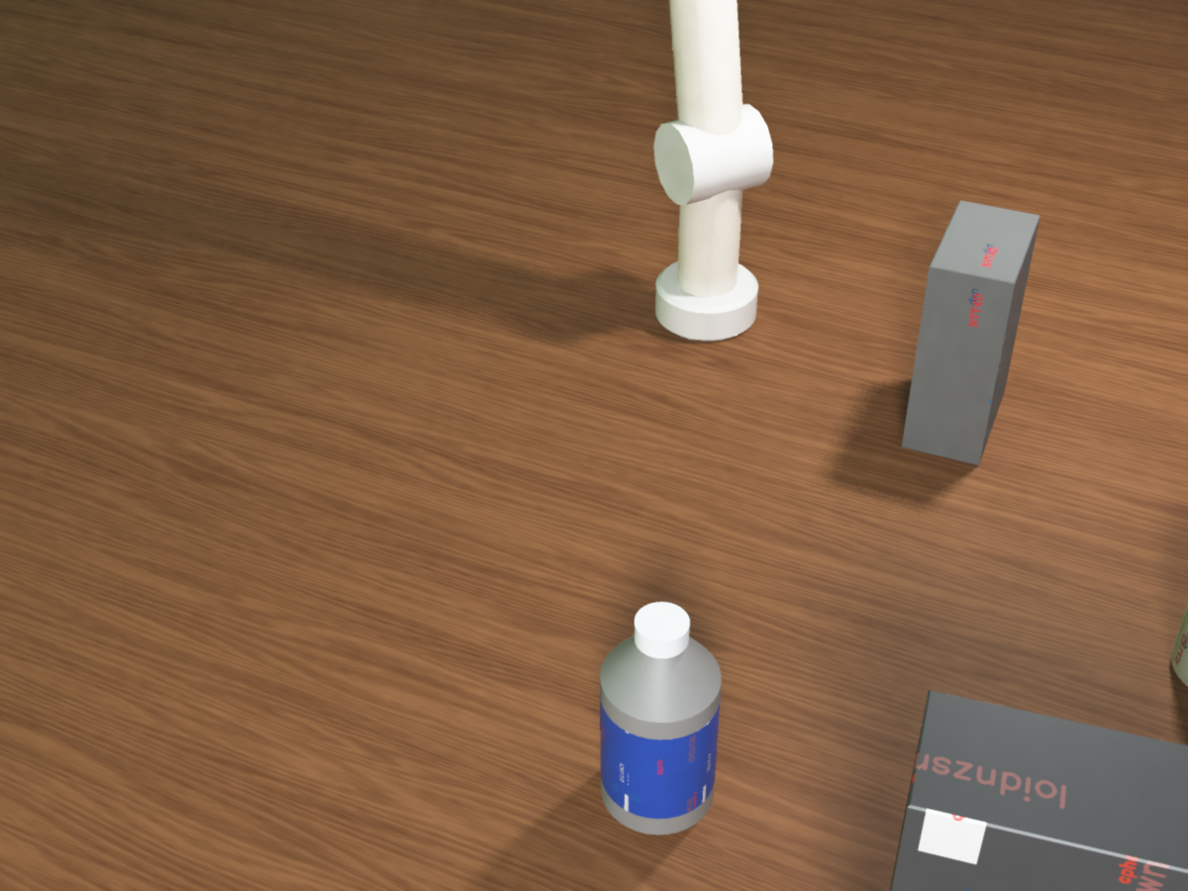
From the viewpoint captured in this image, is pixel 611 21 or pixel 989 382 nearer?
pixel 989 382

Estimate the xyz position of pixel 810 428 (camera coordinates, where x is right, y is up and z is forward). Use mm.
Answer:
(169, 14, 1178)

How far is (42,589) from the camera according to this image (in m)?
1.044

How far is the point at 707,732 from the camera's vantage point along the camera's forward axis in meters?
0.840

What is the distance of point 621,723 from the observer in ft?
2.724

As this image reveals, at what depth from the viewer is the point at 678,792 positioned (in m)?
0.857

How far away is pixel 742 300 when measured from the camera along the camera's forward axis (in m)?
1.258

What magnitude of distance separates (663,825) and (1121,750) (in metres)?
0.366

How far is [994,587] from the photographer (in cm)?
103.7

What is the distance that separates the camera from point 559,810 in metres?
0.894

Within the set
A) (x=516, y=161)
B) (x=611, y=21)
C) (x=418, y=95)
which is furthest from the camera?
(x=611, y=21)

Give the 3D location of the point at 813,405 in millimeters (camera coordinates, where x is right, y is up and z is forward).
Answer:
(175, 32, 1200)

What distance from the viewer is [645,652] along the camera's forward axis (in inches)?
32.08

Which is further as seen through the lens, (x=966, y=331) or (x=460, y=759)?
(x=966, y=331)

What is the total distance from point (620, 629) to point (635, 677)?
18.8 centimetres

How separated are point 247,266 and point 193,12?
23.78 inches

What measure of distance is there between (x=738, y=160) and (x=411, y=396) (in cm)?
32.1

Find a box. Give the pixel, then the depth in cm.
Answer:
[968,330], 107.3 cm
